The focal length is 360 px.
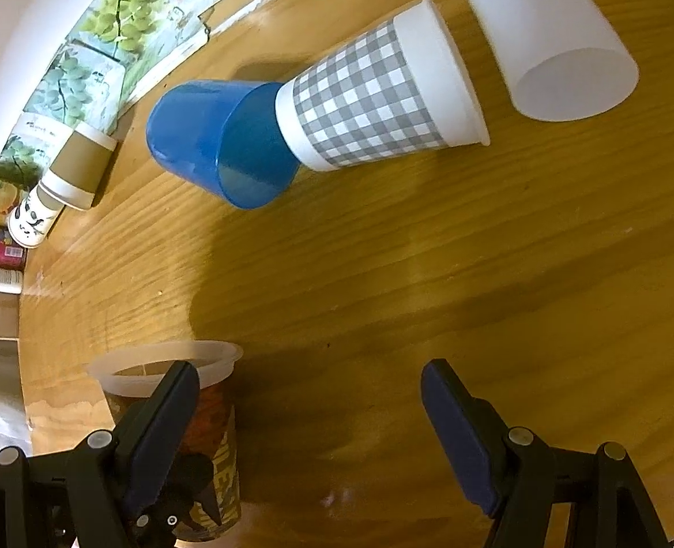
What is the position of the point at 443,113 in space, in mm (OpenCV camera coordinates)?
(40, -59, 118)

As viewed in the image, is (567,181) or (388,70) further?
(567,181)

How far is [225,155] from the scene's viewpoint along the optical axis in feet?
0.516

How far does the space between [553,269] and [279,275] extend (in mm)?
144

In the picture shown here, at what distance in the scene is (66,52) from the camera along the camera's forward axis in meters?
0.275

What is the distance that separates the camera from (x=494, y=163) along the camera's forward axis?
15.5 cm

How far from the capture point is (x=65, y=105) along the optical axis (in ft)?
1.179

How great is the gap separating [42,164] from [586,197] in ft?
2.377

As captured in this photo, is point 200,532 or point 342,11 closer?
point 200,532

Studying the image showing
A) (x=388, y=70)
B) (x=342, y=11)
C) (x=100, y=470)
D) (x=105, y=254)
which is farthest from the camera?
(x=105, y=254)

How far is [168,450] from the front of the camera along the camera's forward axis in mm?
85

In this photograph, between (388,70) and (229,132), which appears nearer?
(388,70)

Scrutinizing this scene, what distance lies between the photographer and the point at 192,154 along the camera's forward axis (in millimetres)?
169

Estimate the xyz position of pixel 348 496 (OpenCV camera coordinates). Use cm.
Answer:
(0.8, 12.1, 16.7)

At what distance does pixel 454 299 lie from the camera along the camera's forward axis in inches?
6.23

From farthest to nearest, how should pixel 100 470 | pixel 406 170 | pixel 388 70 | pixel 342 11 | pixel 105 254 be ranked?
pixel 105 254 > pixel 342 11 > pixel 406 170 > pixel 388 70 > pixel 100 470

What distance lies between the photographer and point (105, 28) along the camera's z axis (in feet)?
0.908

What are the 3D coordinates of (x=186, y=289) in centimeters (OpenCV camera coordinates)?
(-10.6, 1.1, 23.6)

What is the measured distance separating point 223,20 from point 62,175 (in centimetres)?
22.2

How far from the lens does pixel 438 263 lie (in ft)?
0.537

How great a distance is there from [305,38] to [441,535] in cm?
32.2

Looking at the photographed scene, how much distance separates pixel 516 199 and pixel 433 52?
7.9 cm

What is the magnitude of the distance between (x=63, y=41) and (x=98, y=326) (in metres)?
0.346
